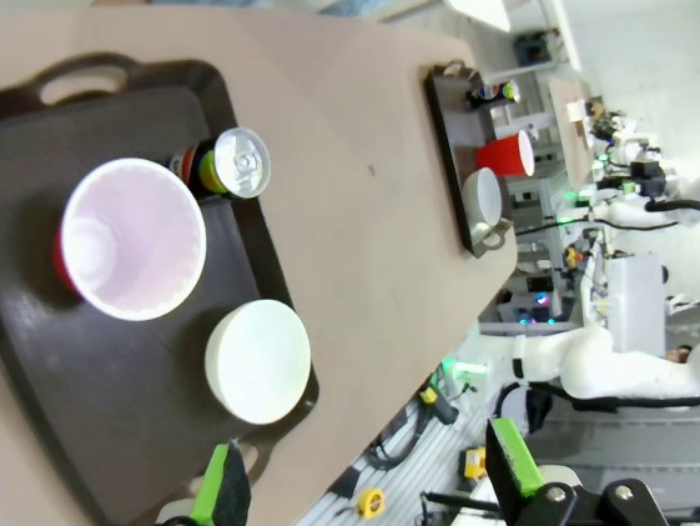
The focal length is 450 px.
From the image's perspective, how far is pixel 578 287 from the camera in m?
2.425

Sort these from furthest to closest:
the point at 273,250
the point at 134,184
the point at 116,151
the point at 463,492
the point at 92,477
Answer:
the point at 463,492, the point at 273,250, the point at 116,151, the point at 92,477, the point at 134,184

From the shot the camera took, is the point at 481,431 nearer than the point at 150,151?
No

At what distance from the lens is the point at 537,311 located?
2799mm

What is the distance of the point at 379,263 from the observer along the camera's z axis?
0.648 m

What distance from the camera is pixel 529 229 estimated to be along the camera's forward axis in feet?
8.315

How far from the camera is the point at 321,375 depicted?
535 mm

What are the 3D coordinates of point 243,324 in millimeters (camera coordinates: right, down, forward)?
(-91, 52, 377)

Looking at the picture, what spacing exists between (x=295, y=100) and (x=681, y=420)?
12.643 ft

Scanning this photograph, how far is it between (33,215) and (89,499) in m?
0.230

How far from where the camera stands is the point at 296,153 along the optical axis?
522mm

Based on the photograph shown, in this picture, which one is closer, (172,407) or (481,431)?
(172,407)

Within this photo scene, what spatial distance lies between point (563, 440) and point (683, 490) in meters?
1.278

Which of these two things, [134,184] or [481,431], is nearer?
[134,184]

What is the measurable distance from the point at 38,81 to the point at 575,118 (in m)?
2.684

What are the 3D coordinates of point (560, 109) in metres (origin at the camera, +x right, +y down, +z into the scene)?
(1.115, -0.812, 2.125)

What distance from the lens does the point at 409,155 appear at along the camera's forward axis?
2.417 feet

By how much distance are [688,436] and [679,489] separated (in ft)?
1.769

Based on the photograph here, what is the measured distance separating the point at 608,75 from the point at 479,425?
3930 millimetres

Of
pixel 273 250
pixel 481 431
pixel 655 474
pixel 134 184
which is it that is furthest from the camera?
pixel 655 474

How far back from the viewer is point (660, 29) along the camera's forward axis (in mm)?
3054

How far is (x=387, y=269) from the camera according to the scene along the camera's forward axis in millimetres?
658

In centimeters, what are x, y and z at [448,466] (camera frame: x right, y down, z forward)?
(26.2, 53.7, 109.7)
